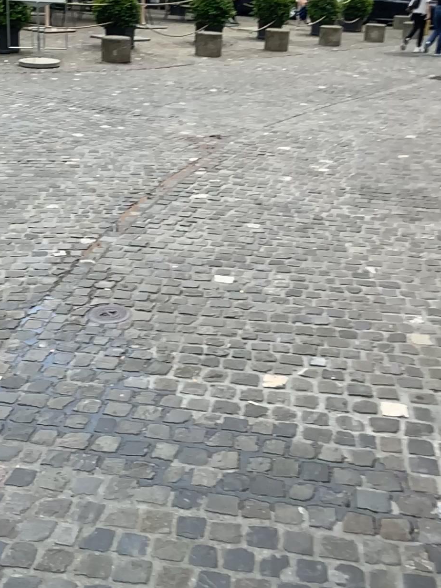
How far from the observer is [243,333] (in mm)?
3473

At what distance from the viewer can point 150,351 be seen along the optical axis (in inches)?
129

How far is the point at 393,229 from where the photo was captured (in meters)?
4.96

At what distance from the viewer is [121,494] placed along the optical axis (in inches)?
92.4

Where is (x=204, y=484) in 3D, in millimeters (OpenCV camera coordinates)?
(-53, 600, 2425)

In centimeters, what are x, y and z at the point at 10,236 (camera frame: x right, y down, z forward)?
(-127, -34, 453)

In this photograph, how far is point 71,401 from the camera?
2850 mm

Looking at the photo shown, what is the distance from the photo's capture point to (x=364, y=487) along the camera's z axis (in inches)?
96.1

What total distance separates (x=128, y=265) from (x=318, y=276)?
105 cm

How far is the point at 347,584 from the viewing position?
2.04m

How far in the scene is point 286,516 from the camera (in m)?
2.29

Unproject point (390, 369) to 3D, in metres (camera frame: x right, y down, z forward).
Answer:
(0.70, 0.31, 3.22)

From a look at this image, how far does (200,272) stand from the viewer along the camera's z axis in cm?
415
